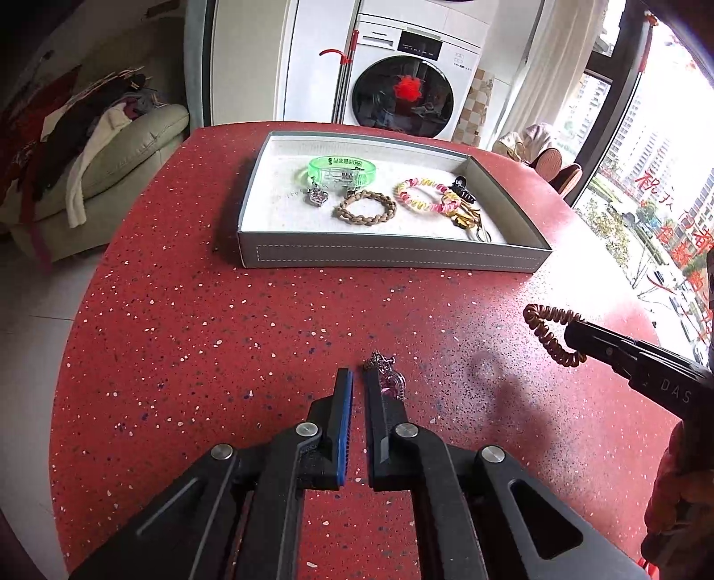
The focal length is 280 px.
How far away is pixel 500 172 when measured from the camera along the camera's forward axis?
439 mm

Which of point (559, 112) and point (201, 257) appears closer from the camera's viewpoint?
point (201, 257)

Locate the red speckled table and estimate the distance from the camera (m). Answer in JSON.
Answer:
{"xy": [222, 335], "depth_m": 0.160}

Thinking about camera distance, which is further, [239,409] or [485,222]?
[485,222]

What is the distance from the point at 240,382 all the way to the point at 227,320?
45mm

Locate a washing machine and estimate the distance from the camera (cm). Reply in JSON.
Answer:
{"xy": [401, 80], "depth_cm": 93.2}

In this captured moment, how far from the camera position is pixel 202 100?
2.281 feet

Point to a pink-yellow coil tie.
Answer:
(428,193)

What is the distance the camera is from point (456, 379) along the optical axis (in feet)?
0.559

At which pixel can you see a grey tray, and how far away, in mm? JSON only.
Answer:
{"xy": [393, 258], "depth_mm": 208}

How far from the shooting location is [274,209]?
235mm

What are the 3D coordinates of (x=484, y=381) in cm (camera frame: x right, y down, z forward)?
(8.6, 5.3, 17.2)

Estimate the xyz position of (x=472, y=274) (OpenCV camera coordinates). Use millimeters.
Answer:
(102, -28, 234)

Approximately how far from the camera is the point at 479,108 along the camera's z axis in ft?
3.559

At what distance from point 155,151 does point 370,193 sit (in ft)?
2.612

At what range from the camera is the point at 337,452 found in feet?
0.234

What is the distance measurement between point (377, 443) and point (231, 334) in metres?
0.124

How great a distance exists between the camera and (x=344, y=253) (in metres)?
0.195

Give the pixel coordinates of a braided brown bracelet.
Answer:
(366, 207)

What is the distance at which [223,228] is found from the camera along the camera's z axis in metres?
0.218

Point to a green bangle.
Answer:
(341, 168)

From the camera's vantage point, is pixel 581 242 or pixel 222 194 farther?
pixel 581 242

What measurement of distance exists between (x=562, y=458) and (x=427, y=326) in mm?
153
